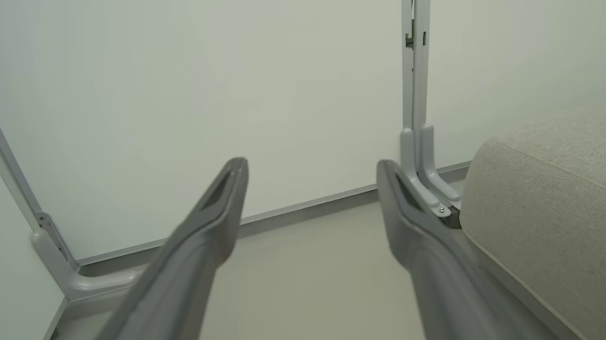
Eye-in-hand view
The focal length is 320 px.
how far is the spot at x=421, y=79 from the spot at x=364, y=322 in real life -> approx. 62.5 centimetres
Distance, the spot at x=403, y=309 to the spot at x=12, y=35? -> approx. 96.3 centimetres
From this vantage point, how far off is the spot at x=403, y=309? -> approx. 67.9 centimetres
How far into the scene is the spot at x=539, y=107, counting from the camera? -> approx. 100.1 centimetres
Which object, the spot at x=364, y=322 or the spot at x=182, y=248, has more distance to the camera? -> the spot at x=364, y=322
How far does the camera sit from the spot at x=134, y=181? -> approx. 78.1 centimetres
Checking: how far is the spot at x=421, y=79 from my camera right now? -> approx. 86.4 centimetres
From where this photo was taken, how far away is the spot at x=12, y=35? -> approx. 59.3 centimetres
